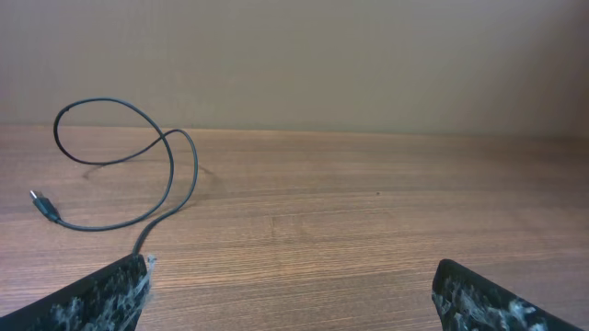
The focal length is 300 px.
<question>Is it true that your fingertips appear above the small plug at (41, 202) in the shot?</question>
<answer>no</answer>
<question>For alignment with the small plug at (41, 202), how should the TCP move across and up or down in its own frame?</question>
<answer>11.3 inches left / 4.4 inches down</answer>
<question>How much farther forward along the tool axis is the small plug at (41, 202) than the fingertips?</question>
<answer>8.3 inches</answer>
